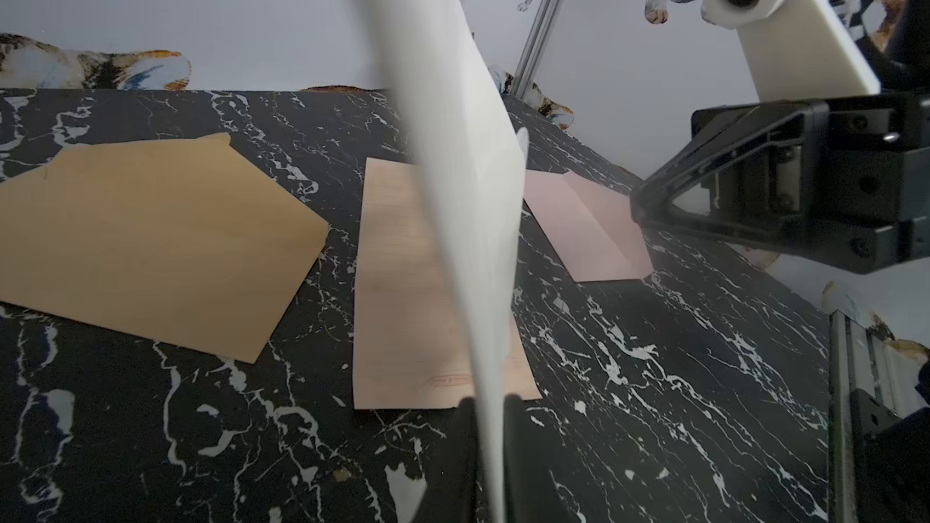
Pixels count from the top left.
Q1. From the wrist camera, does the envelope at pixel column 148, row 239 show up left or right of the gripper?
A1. left

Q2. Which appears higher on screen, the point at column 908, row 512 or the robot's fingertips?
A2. the robot's fingertips

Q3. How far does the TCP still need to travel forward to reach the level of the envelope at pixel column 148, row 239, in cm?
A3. approx. 16.7 cm

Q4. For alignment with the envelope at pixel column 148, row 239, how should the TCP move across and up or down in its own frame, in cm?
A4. left by 25.1 cm; down by 5.3 cm

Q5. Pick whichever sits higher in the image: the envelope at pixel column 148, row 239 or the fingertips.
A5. the envelope at pixel column 148, row 239

